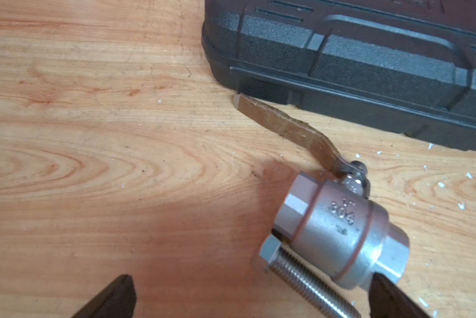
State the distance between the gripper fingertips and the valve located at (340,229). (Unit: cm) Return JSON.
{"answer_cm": 5.4}
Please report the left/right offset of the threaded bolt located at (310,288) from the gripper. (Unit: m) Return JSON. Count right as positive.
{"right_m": 0.034}
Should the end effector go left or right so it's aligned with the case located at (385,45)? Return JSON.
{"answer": "right"}
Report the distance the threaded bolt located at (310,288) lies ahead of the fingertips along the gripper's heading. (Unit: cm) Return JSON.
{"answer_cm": 2.4}
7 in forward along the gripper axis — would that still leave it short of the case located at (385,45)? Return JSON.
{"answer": false}
